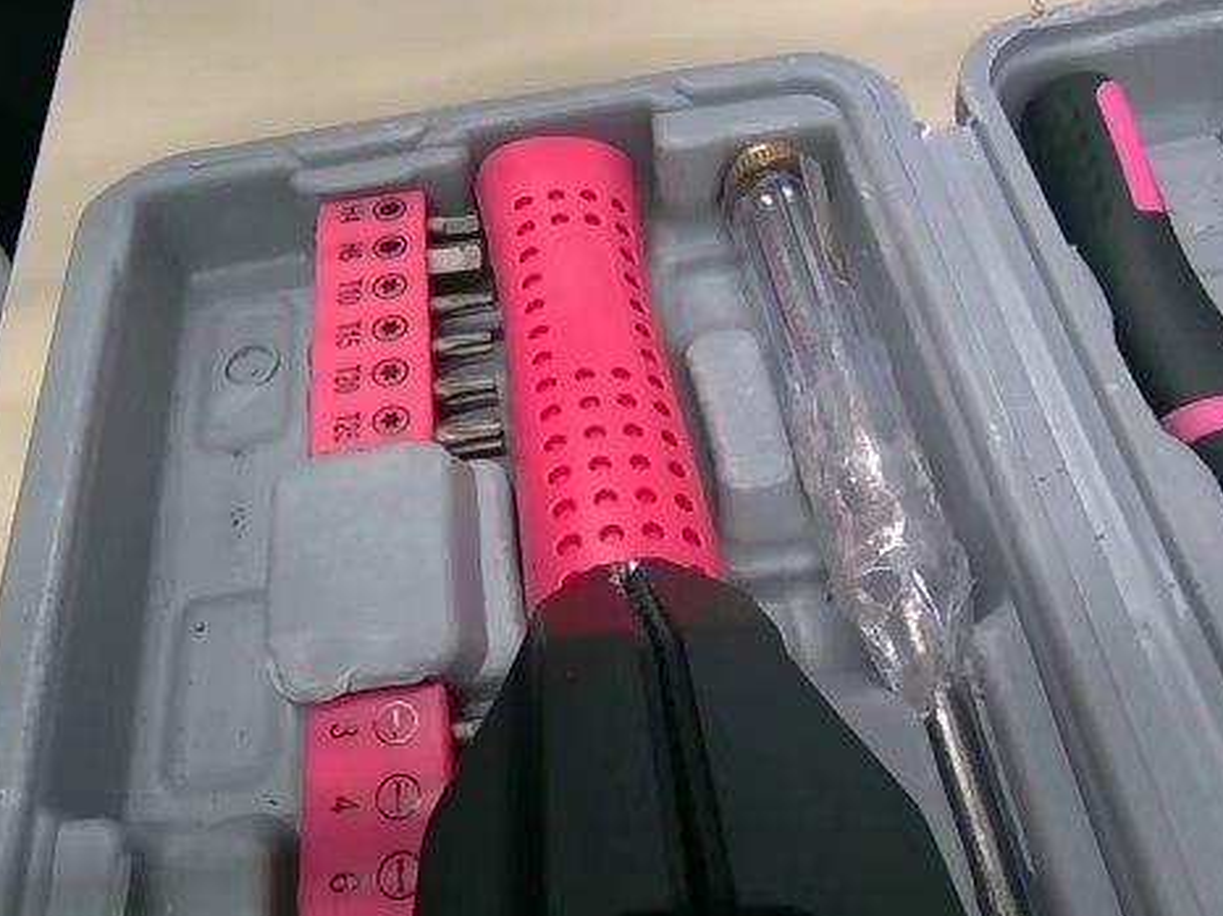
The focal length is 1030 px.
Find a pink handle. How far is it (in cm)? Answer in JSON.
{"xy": [604, 458], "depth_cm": 12.0}
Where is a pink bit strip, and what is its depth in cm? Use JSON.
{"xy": [1111, 101], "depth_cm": 14.1}
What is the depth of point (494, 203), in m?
0.148
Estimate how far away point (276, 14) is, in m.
0.211
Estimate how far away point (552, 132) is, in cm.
15.3
